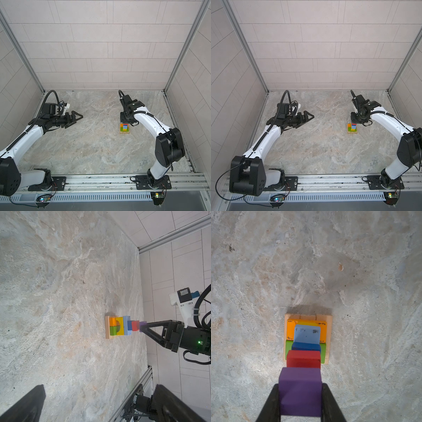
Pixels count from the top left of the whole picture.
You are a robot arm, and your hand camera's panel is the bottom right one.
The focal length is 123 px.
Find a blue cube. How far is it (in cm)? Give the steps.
Location: (305, 345)
Opposite edges: (292, 344), (321, 348)
Size in the image = √((321 − 292)² + (348 − 344)²) = 29 px
Actual size ≈ 3.0 cm
Depth = focal length × actual size / size in the image = 123 × 3.0 / 29 = 12.7 cm
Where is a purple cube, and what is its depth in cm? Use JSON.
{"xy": [300, 390], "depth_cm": 8.4}
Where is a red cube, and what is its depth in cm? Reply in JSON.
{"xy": [302, 359], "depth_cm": 10.9}
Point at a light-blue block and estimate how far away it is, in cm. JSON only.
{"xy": [307, 333], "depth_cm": 13.4}
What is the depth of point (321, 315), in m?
0.190
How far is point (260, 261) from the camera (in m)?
0.197
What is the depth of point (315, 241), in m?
0.186
